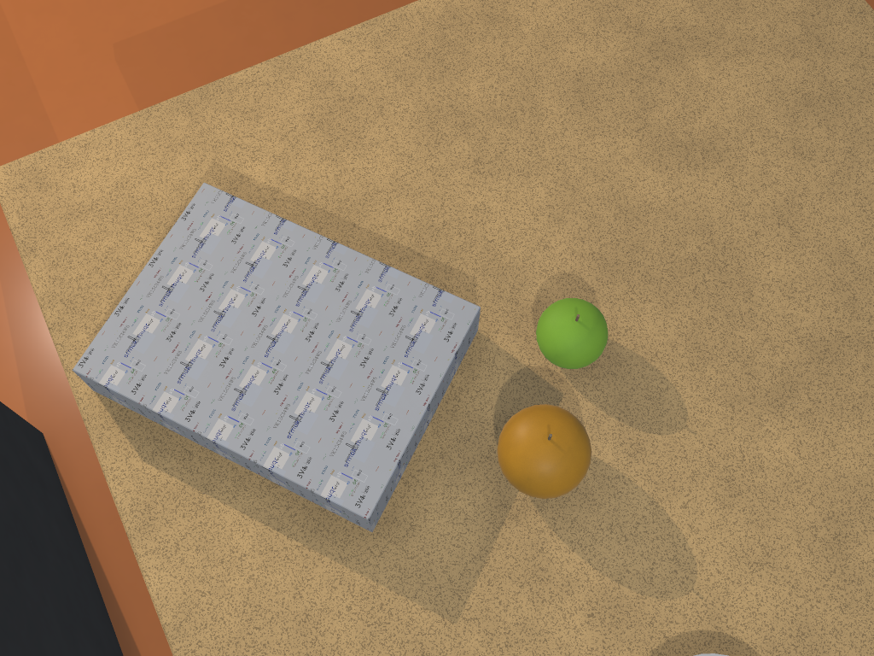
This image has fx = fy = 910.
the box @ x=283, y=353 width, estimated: 292 millimetres.
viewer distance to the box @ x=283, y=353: 793 millimetres.
